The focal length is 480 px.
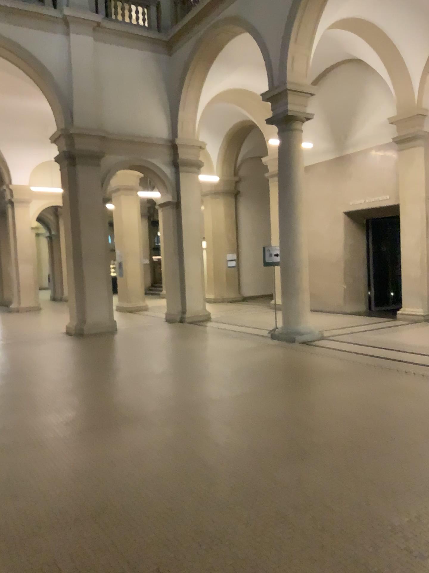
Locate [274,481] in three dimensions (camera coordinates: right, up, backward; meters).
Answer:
(0.43, -1.41, -3.35)

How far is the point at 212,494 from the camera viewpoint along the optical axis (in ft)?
10.5

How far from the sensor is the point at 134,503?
3.12 m

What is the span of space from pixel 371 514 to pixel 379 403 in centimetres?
211

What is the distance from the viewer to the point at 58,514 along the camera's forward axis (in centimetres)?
303

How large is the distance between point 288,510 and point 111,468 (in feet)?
4.68

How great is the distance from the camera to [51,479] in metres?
3.52

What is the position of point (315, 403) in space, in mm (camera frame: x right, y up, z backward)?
(1049, -1265, -4941)

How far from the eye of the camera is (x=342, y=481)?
3.32 m

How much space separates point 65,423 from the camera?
185 inches

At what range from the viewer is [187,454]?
3.85 metres

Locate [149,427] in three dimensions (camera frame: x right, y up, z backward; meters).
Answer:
(-0.60, -1.38, -4.49)

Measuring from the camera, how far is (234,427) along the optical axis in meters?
4.39

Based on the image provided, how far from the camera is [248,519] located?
114 inches
